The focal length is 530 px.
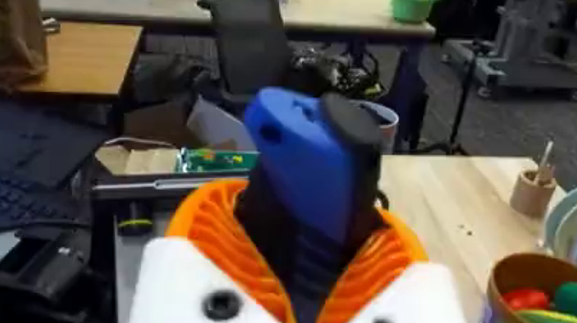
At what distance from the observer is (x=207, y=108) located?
1.195 meters

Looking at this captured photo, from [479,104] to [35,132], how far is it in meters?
3.406

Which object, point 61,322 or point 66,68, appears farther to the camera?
point 66,68

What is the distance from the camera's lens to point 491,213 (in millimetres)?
854

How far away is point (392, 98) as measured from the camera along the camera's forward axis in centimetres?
278.0

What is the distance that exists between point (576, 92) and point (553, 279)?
13.160 feet

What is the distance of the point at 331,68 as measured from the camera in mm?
2602

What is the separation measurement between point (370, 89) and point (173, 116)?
174.1 cm

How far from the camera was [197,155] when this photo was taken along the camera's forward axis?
888mm

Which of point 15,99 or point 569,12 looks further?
point 569,12

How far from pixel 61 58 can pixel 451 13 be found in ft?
13.286

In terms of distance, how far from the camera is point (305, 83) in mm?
2446

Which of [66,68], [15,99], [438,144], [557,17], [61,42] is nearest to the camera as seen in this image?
[15,99]

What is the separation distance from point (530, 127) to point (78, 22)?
9.169 ft

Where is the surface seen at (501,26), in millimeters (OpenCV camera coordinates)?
(1661, -1057, 4084)

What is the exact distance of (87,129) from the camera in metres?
0.861

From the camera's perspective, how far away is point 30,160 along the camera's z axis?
819 mm

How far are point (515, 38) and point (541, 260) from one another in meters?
3.787

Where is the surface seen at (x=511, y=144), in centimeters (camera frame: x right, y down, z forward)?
(136.5, -10.6, 320.1)

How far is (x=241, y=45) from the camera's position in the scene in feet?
5.818

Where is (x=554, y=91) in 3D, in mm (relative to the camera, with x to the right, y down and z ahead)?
(2099, -557, 4117)

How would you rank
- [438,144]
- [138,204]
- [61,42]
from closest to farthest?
[138,204], [61,42], [438,144]

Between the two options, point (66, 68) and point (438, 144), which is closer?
point (66, 68)
